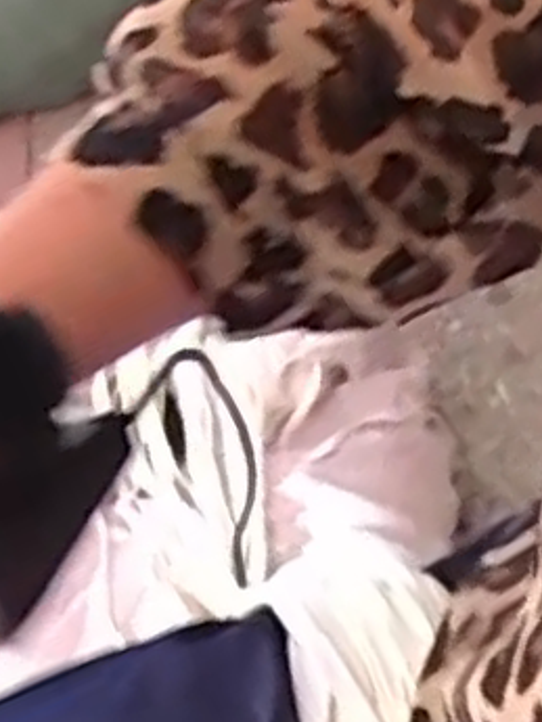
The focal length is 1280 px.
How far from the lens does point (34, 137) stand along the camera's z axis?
133.7 cm

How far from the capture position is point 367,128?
36.0 cm

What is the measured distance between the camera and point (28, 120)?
132.7cm

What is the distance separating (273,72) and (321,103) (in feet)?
0.052

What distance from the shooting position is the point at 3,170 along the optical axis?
1.314 m

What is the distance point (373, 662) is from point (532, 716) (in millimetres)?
155

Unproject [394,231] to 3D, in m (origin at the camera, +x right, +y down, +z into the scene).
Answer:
(0.035, -0.037, 0.366)

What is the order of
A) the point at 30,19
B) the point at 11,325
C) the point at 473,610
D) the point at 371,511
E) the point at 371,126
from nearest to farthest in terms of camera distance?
the point at 11,325, the point at 371,126, the point at 473,610, the point at 371,511, the point at 30,19

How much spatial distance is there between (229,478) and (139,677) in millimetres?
437

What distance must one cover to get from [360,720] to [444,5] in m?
0.233

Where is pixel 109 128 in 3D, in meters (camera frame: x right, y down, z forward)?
(-0.044, -0.064, 0.348)

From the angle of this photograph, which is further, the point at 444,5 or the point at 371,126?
the point at 371,126

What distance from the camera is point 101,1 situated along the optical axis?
131.7 cm

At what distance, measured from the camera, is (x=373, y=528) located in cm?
85.3

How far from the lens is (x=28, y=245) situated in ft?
1.079

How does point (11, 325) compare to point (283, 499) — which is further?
point (283, 499)

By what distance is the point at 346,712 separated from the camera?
43.3cm

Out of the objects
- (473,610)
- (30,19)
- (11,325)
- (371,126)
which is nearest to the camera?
(11,325)

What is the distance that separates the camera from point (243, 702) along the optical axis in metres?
0.427

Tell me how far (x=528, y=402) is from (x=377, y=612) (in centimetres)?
67.6

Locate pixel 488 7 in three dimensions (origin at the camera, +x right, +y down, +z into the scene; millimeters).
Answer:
(55, -89, 320)

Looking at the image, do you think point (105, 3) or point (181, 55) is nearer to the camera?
point (181, 55)

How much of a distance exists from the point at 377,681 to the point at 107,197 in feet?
0.645
